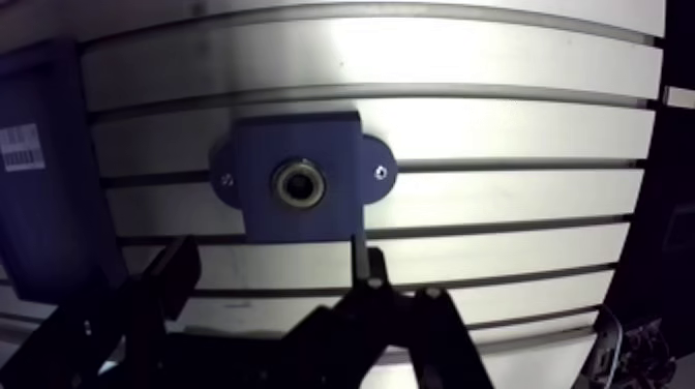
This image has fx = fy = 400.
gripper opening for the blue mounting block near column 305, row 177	0.078 metres
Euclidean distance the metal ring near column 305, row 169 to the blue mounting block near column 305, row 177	0.007 metres
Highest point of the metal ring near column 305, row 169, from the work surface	0.028 metres
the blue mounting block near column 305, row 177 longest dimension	0.118 metres
